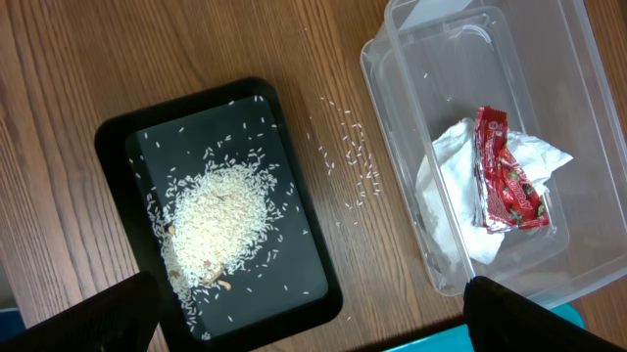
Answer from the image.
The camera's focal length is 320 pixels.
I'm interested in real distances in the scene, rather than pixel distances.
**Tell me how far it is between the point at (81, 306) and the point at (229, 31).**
Around 35.2 cm.

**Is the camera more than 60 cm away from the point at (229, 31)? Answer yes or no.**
No.

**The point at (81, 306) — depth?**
Around 6.9 cm.

